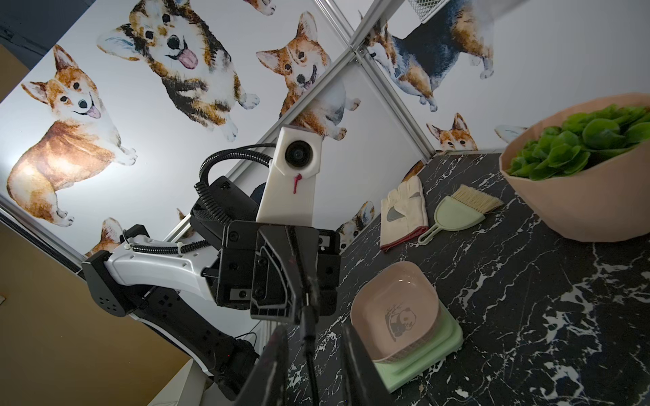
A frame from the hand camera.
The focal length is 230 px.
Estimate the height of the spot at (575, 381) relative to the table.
roughly 0.000 m

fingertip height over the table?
roughly 0.282 m

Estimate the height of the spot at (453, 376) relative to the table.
roughly 0.000 m

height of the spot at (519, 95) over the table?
roughly 0.102 m

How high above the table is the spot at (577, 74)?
roughly 0.108 m

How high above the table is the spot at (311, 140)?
roughly 0.333 m

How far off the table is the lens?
roughly 0.341 m

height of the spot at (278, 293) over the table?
roughly 0.283 m

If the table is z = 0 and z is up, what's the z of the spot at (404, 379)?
roughly 0.017 m

